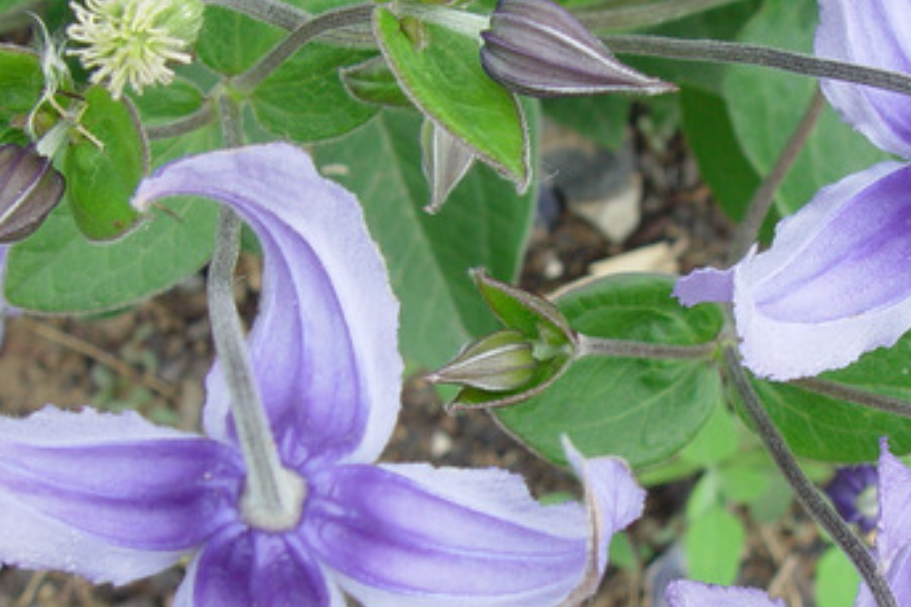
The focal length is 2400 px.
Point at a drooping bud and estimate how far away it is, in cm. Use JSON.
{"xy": [554, 54], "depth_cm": 30.2}
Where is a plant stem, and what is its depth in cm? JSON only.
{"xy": [862, 557], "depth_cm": 31.9}
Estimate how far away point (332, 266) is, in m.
0.295
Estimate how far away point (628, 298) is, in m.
0.366
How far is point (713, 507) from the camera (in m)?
0.492
